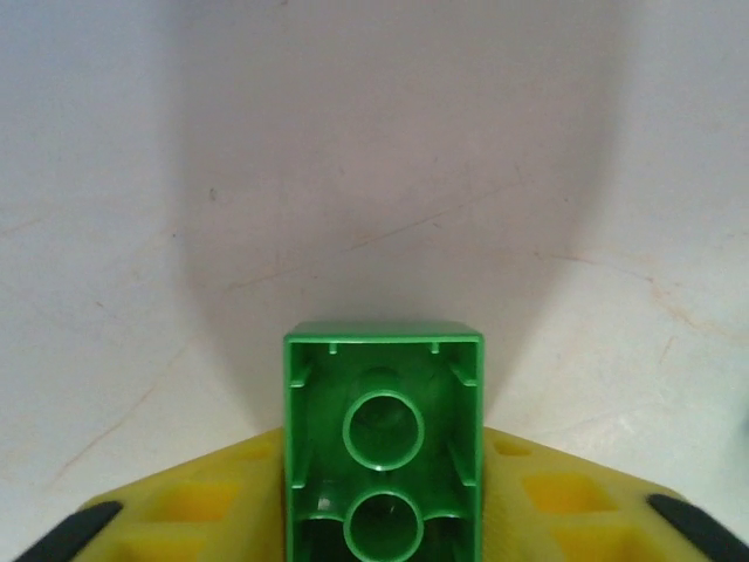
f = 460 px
1. how far to the hollow-bottomed green brick at (383, 445) from the fingertips
16 millimetres
